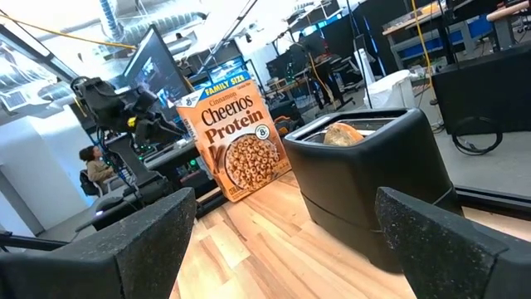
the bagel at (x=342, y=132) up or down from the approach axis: down
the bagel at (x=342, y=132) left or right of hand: right
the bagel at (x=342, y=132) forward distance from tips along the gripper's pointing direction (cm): 22.9
